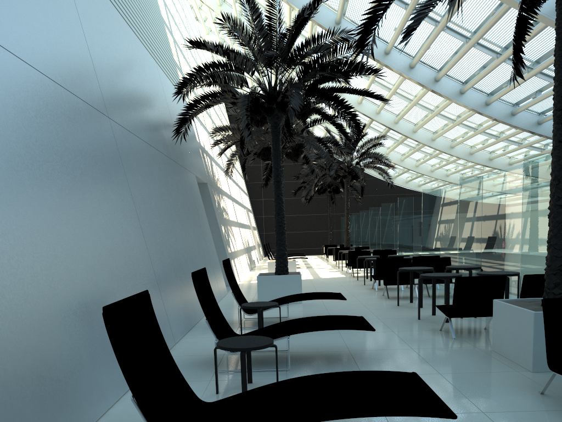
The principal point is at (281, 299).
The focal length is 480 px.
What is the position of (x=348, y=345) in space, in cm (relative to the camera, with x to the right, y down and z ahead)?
(93, 62, 653)

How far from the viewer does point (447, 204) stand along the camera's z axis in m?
12.6

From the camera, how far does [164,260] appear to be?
7.55 metres

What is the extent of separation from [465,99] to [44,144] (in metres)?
15.5

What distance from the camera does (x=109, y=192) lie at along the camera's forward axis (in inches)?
230

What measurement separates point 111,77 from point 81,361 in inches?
199

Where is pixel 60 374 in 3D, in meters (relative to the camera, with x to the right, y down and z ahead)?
(-1.71, 0.57, 3.70)

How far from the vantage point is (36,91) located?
4.55 m

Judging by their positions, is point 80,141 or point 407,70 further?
point 407,70

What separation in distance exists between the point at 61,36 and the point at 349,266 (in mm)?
15560

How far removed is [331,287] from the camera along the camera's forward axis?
1372 centimetres

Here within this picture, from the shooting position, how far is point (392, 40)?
15.0 m

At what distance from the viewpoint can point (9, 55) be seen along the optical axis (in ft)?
13.8

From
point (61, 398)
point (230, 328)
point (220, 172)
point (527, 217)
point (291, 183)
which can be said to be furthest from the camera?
point (291, 183)

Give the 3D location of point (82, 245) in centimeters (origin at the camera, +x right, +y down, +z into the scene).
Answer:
(-195, -53, 469)

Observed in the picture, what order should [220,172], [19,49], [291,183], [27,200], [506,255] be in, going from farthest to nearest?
1. [291,183]
2. [220,172]
3. [506,255]
4. [19,49]
5. [27,200]

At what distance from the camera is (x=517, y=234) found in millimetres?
8826

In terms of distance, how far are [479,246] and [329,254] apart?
17249 mm

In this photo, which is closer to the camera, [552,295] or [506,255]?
[552,295]

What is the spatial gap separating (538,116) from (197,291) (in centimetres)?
1588

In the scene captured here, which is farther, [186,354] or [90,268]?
[186,354]

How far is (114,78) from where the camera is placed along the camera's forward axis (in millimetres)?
7384

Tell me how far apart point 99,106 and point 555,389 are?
628 cm
